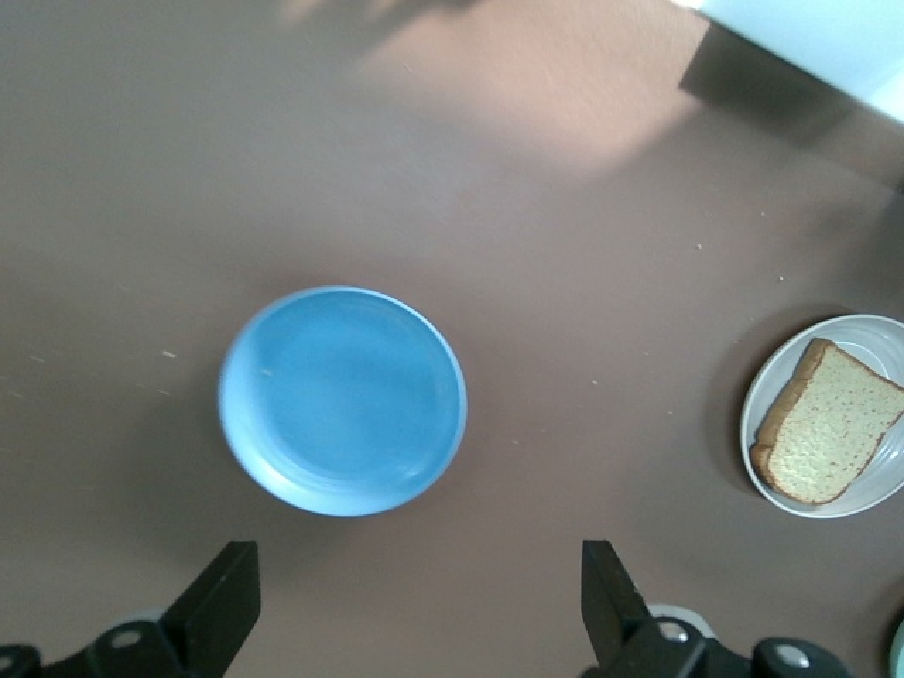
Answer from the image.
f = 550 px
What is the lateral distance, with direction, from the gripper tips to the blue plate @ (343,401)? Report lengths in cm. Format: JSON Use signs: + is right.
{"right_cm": -8.7}
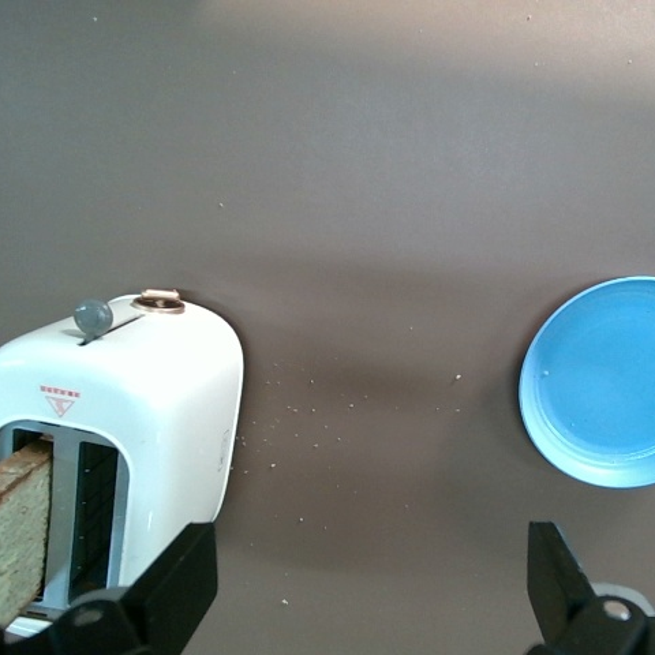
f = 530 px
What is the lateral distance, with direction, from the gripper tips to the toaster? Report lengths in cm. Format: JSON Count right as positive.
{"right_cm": -15.8}
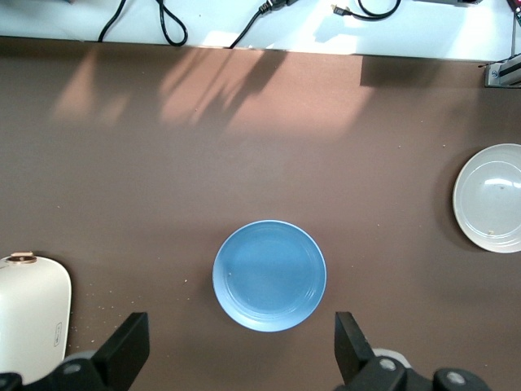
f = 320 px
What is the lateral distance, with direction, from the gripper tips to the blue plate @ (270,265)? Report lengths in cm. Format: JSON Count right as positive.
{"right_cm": 2.3}
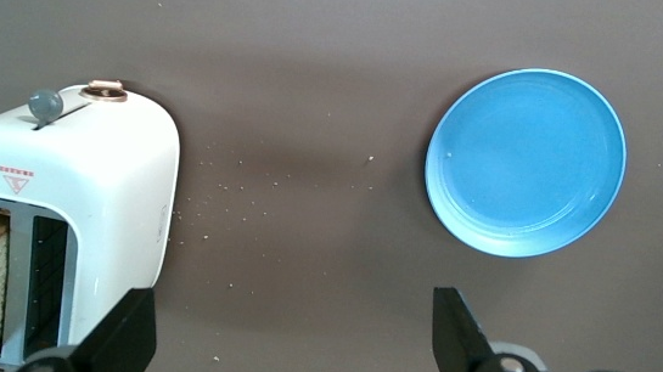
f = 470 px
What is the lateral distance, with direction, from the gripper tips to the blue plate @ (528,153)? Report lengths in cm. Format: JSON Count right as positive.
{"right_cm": 21.9}
